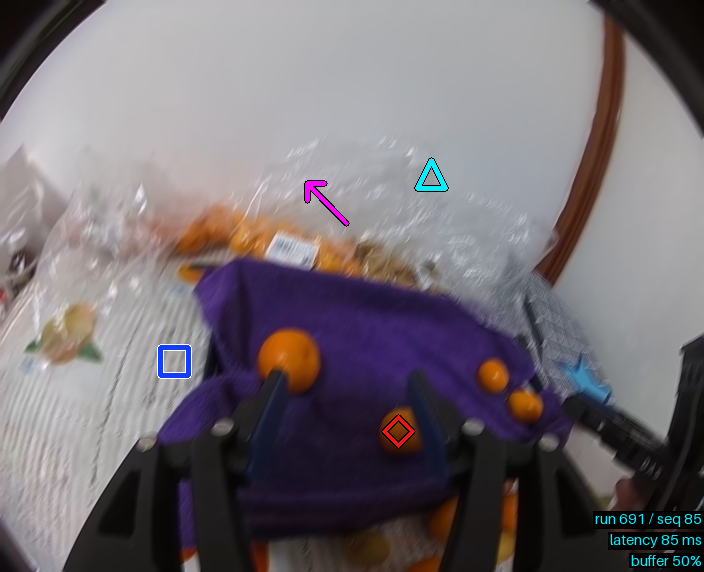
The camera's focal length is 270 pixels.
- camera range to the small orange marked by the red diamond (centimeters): 15.2
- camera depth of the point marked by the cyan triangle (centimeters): 39.6
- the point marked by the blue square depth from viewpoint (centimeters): 16.6
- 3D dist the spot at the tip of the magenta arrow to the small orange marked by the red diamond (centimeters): 30.4
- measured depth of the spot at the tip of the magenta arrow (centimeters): 32.4
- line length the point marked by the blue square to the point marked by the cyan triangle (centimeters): 43.7
